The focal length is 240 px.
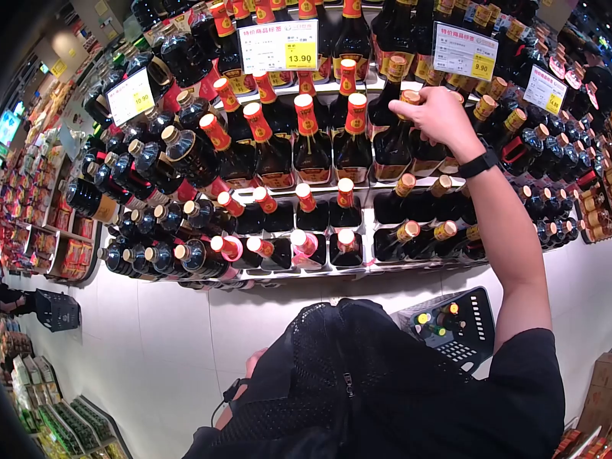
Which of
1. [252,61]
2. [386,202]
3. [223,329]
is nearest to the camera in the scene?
[252,61]

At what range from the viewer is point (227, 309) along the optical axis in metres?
1.533

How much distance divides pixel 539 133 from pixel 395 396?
59.8cm

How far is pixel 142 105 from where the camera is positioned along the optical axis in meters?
0.407

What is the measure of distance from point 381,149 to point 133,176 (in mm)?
614

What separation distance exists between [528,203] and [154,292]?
2379mm

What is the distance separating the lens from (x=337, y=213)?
2.041 ft

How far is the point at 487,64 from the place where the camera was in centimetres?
28.2

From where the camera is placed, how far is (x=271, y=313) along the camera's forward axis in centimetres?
145.1

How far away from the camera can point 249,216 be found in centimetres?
63.1

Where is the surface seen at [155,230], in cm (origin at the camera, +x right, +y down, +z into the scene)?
(-44.2, -0.1, 59.4)

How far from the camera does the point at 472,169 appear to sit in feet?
0.853

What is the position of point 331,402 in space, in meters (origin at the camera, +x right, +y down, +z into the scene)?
(0.023, 0.192, 0.212)

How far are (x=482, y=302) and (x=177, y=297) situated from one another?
6.752ft

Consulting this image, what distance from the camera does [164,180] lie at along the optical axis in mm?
512

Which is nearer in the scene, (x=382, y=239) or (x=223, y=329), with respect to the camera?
(x=382, y=239)

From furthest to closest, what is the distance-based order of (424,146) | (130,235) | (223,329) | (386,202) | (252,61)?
(223,329) > (130,235) > (386,202) > (424,146) > (252,61)

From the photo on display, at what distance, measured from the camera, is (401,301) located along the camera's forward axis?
1343 millimetres

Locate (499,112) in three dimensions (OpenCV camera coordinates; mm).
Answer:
(492, -319, 406)

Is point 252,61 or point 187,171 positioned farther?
point 187,171

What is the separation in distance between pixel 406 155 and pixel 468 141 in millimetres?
214

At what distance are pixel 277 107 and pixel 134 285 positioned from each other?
84.55 inches

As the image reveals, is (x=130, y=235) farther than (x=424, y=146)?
Yes
